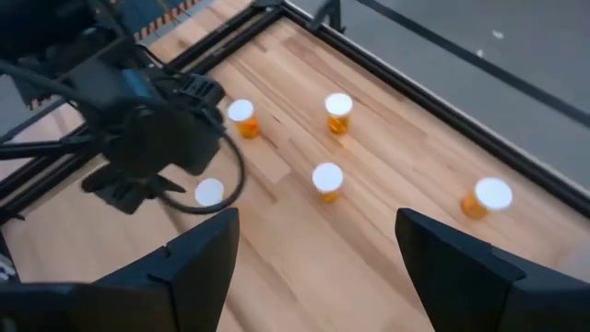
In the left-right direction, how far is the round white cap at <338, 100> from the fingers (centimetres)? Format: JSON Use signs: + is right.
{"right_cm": 6}
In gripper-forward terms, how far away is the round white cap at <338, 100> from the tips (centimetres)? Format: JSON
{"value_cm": 41}
